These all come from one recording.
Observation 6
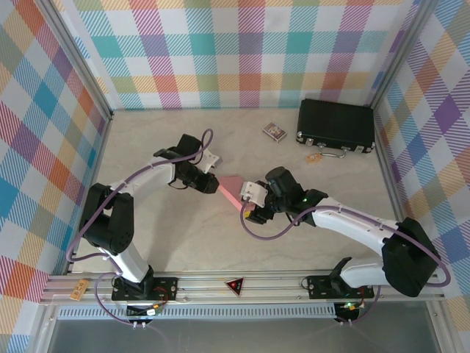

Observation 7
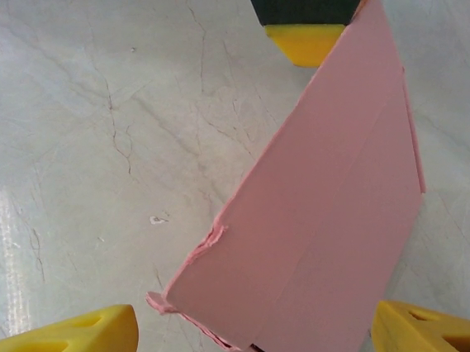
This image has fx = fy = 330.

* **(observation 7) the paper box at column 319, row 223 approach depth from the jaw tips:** 2 inches
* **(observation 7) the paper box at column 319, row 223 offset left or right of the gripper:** right: 1 inch
